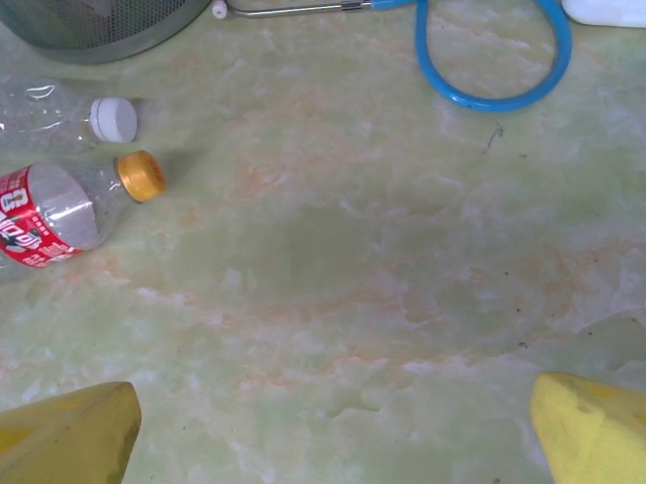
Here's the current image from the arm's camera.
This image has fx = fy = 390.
I'd like to know the width of the white cap at (113, 115). Give it in m. -> 0.031 m.
Compute the depth of the white cap at (113, 115) in camera coordinates. Give it in m. -> 0.275 m.
